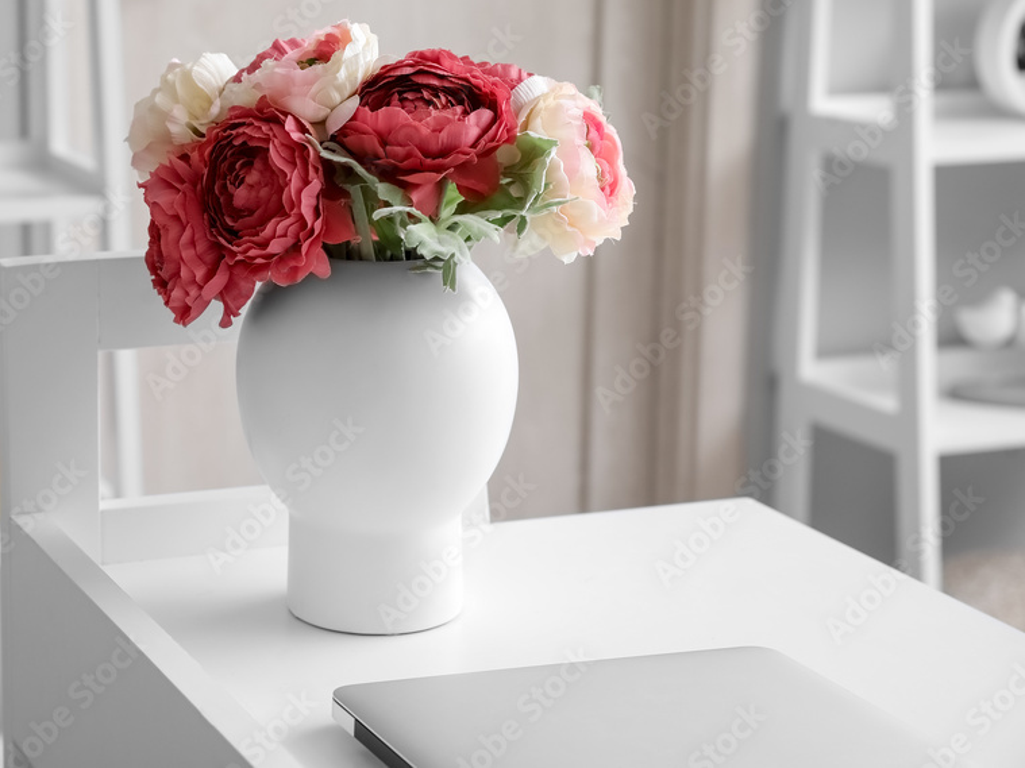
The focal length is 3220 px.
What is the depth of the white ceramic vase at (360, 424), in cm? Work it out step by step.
Edges: (377, 262), (377, 636)
Actual size ≈ 22.9 cm
Apparent size = 636 − 262 = 374 px
Distance from the camera = focal length × actual size ÷ apparent size = 3220 × 22.9 ÷ 374 = 197.2 cm
